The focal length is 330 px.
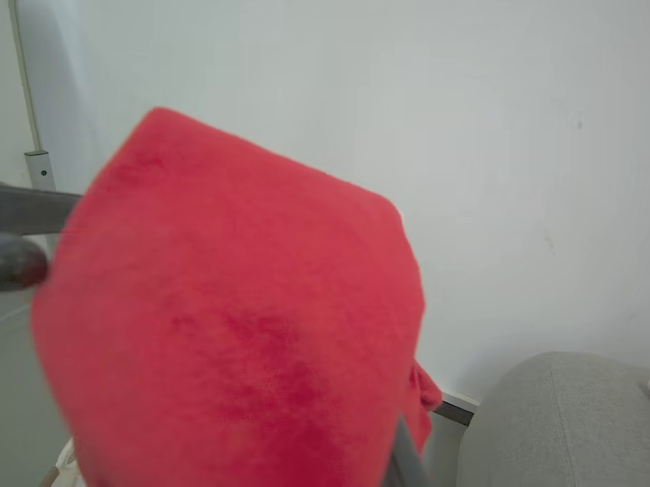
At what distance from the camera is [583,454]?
0.280 metres

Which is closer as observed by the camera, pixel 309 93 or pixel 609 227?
pixel 609 227

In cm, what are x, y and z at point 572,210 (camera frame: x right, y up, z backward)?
(36.3, 5.0, -48.0)

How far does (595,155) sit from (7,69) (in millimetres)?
1094

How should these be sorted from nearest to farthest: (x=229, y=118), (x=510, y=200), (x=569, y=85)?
(x=569, y=85)
(x=510, y=200)
(x=229, y=118)

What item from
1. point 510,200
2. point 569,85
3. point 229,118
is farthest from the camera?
point 229,118

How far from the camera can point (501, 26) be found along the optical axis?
1.479 ft

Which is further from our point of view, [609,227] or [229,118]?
[229,118]

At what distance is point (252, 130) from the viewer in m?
0.650

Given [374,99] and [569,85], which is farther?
[374,99]

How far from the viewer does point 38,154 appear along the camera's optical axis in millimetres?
767

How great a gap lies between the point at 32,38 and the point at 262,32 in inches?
26.25

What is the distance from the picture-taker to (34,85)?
2.817 ft

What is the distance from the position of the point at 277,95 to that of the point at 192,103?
19.9 centimetres

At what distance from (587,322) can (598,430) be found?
0.276 m

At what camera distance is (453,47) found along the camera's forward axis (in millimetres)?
480

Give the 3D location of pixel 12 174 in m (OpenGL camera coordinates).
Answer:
(-0.703, 0.157, -0.726)

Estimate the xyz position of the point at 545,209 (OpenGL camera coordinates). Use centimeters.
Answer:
(33.0, 5.2, -49.3)

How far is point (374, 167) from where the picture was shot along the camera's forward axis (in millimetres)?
579

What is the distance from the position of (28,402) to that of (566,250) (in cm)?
100.5

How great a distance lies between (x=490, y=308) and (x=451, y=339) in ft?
0.319

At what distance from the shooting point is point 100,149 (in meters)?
0.838

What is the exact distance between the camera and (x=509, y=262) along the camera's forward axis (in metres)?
0.537
